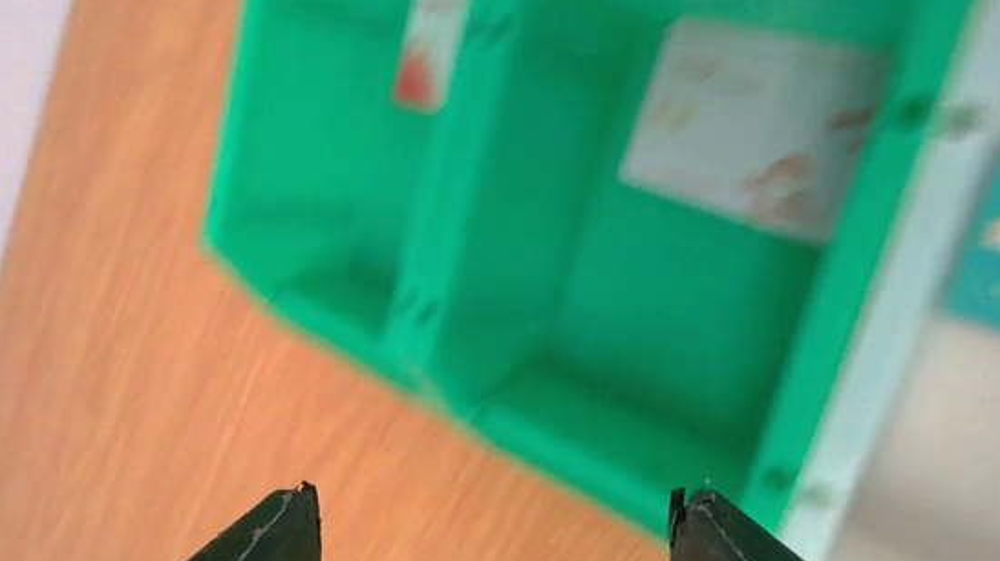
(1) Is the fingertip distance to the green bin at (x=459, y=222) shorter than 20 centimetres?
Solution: yes
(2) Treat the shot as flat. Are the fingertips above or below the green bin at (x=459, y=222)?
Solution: below
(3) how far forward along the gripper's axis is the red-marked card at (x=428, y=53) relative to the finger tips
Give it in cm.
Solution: 26.1 centimetres
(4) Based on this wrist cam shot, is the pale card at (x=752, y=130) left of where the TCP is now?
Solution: no
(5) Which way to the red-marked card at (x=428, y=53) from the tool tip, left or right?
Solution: left
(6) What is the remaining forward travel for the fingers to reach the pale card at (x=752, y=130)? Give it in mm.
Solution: 166 millimetres
